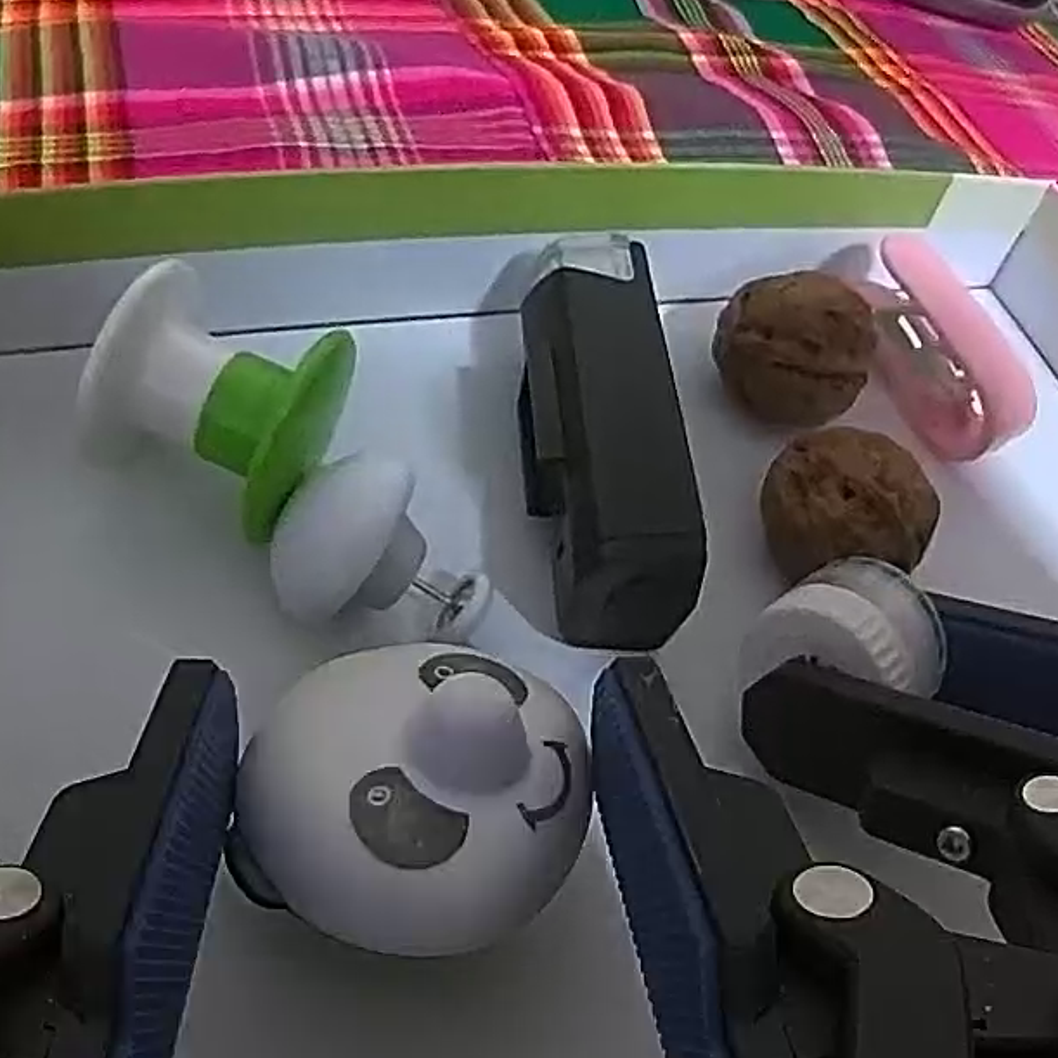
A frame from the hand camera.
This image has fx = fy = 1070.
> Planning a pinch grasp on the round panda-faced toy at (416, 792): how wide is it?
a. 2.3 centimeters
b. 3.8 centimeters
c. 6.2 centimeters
b
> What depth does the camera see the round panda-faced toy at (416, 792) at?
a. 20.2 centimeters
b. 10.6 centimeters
b
